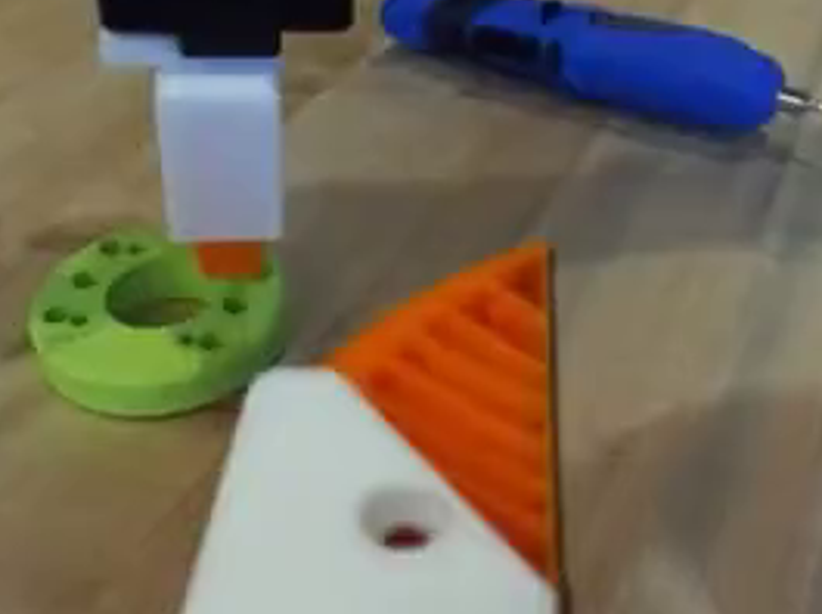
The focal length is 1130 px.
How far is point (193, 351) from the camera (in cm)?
37.9
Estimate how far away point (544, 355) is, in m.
0.17
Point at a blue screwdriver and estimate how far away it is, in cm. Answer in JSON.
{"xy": [677, 75], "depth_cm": 51.8}
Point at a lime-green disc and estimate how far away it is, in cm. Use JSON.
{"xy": [156, 339], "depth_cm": 38.3}
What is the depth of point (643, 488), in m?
0.37
